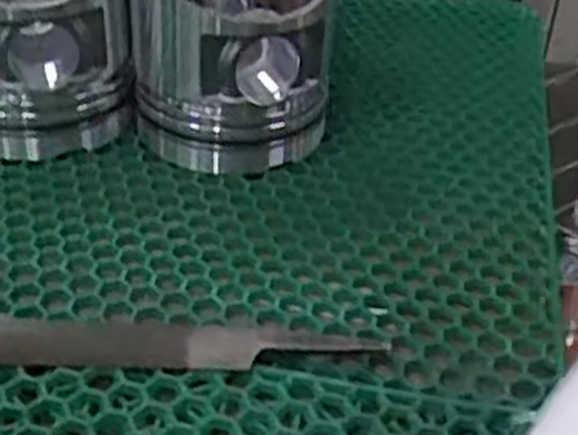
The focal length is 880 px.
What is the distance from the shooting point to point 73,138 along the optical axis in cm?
40.5

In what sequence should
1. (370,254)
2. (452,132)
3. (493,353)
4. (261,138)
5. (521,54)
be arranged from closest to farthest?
1. (493,353)
2. (370,254)
3. (261,138)
4. (452,132)
5. (521,54)

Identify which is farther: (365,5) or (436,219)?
(365,5)

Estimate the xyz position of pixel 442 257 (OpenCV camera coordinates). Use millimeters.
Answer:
(62, 16, 356)

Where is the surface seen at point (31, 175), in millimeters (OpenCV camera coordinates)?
(-112, -18, 381)

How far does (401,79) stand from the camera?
1.599ft

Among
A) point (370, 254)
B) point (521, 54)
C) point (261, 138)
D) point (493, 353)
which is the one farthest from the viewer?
point (521, 54)

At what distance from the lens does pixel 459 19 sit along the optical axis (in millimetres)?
551

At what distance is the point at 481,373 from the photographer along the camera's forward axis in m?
0.299

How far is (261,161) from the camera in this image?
0.398m

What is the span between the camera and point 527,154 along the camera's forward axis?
428mm

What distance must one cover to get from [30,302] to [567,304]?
64.5cm

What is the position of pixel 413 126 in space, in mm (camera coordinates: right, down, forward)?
(62, -46, 439)

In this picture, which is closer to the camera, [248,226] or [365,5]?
[248,226]

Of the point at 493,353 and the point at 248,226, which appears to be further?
the point at 248,226

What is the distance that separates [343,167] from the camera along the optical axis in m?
0.402

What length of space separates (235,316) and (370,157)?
133 mm

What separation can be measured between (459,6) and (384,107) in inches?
5.97

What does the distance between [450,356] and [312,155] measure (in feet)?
0.452

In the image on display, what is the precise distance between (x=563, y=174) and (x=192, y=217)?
638 mm

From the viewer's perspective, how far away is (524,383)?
0.970 ft

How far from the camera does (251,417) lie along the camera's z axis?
275 mm

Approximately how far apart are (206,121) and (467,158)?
0.419 ft
